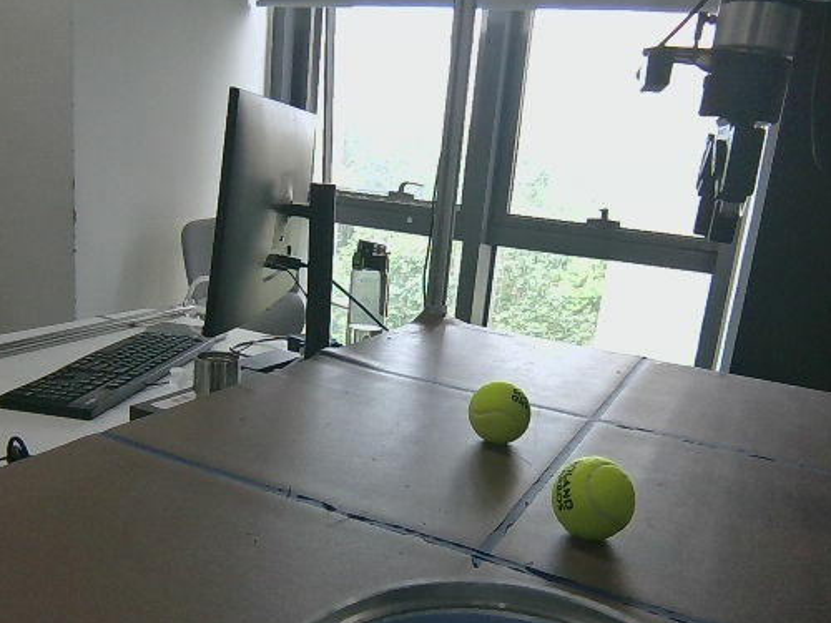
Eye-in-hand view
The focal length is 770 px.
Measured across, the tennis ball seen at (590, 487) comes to 6.4 cm.
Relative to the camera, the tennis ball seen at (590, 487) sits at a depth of 61.3 cm.
